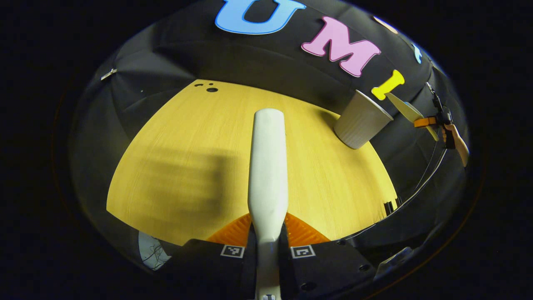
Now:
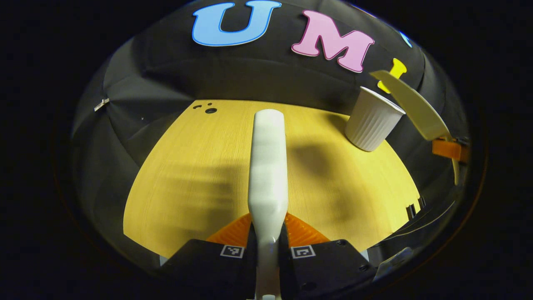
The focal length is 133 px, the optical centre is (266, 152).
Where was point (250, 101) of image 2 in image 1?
[249, 86]
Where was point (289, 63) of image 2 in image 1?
[295, 58]
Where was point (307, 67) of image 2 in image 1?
[311, 65]
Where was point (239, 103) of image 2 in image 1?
[239, 88]
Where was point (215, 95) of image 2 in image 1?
[217, 77]
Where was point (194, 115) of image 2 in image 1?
[194, 93]
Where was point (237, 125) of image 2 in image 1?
[236, 108]
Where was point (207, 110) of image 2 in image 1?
[208, 89]
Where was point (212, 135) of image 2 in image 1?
[211, 113]
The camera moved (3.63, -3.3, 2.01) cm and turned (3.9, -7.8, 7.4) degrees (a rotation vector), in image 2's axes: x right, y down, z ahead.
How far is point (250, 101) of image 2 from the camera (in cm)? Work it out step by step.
Same point in image 1: (249, 86)
Lens distortion: too large to triangulate
Depth: about 64.2 cm
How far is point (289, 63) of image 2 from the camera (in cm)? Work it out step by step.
Same point in image 1: (295, 58)
Lens distortion: too large to triangulate
Depth: about 44.5 cm
